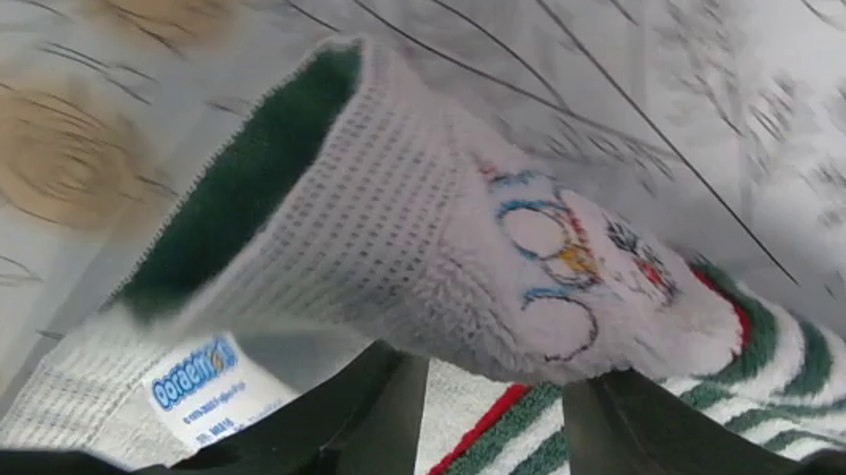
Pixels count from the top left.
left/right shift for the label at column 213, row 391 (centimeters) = left 5.8
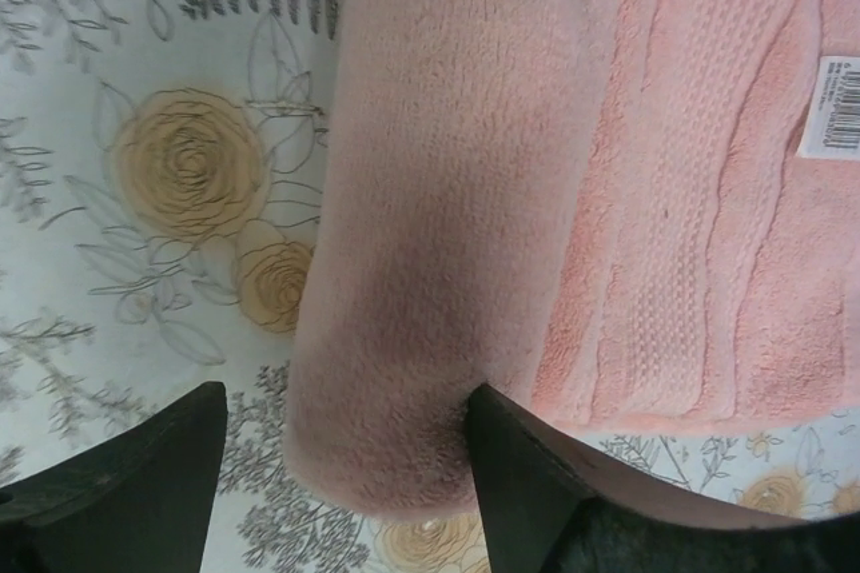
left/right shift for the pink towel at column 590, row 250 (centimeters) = right 7.4
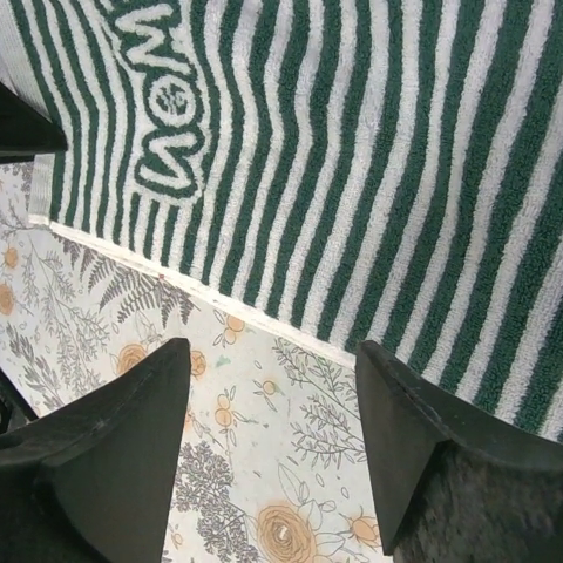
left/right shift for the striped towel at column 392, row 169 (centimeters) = right 5.4
